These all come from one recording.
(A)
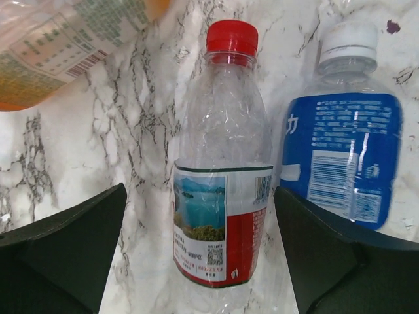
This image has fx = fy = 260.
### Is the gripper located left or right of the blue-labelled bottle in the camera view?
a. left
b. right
a

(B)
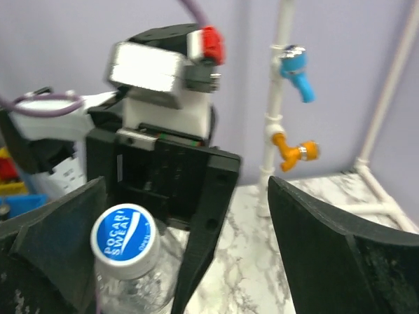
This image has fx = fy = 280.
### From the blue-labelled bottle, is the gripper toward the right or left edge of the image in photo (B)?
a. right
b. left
a

